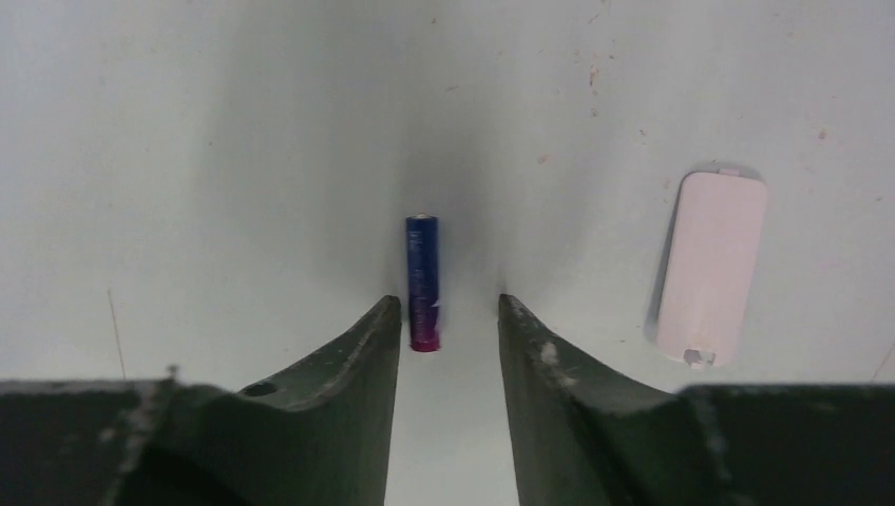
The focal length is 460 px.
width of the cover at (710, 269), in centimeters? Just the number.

2.7

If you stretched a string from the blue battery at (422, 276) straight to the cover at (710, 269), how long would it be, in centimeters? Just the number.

9.3

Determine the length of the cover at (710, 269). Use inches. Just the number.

2.5

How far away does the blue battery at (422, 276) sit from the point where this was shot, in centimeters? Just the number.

14.5

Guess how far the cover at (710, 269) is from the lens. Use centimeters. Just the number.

14.5

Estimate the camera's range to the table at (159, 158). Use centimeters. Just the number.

14.5

